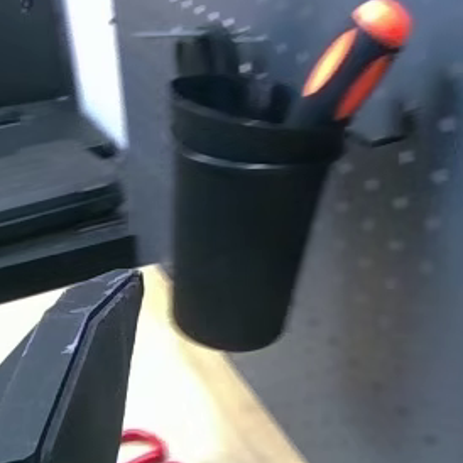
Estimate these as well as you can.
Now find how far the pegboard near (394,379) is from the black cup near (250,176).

approx. 16.3 centimeters

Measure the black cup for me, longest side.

approx. 12.8 centimeters

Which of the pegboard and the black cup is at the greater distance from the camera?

the pegboard

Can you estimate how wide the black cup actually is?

approx. 6.3 centimeters

